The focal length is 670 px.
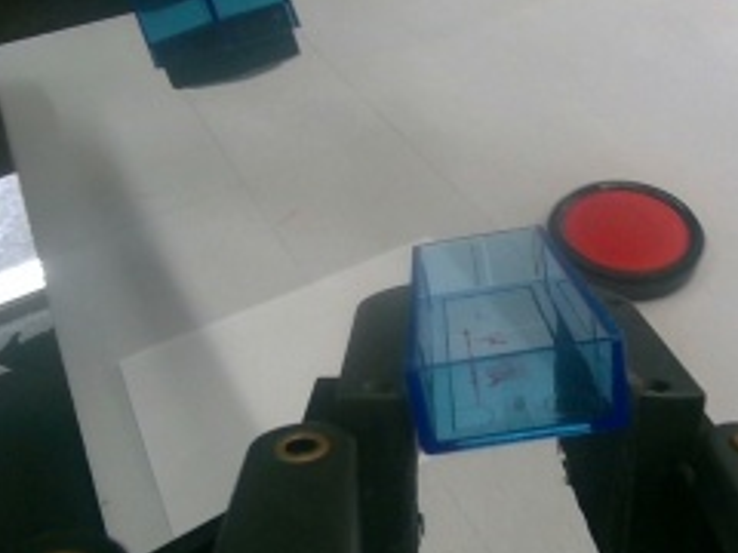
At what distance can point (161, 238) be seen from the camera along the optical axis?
1.118 ft

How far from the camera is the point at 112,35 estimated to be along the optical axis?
50.5cm

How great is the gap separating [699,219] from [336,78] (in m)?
0.239

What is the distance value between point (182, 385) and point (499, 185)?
0.181 metres

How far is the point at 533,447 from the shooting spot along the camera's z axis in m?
0.235

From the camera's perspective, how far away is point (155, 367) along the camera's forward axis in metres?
0.283

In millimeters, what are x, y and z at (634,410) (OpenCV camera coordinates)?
(29, 15, 71)

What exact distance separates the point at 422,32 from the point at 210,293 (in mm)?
260

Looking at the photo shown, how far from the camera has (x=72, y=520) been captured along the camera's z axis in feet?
0.788

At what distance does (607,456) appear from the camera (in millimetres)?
77

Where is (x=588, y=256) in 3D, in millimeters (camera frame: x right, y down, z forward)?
(95, -9, 281)

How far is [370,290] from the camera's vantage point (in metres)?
0.299

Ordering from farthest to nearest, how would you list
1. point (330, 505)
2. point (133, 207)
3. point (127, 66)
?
1. point (127, 66)
2. point (133, 207)
3. point (330, 505)

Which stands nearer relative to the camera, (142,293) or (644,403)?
(644,403)

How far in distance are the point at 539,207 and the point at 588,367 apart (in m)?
0.261

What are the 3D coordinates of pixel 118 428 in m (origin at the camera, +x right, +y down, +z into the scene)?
(-0.095, 0.059, 0.263)

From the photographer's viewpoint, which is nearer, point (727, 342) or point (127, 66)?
point (727, 342)

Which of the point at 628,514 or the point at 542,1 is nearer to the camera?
the point at 628,514

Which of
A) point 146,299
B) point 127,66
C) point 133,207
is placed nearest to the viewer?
point 146,299

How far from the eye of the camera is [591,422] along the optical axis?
0.241 ft

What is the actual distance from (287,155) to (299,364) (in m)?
0.148

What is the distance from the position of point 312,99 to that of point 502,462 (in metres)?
0.266

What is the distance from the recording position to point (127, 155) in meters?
0.395
